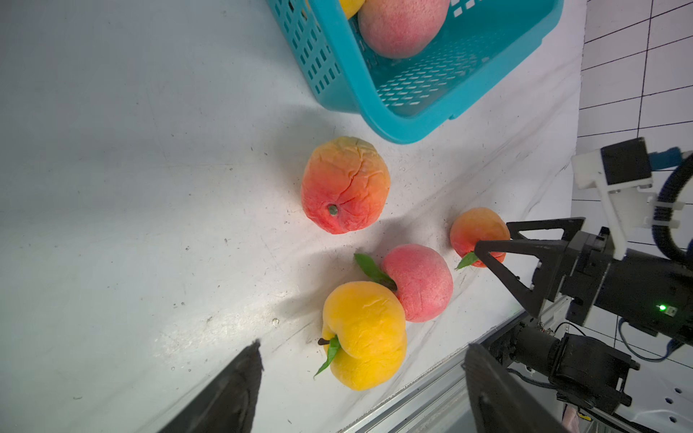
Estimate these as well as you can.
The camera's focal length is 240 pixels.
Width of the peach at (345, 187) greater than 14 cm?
No
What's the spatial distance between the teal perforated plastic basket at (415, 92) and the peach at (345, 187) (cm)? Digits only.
8
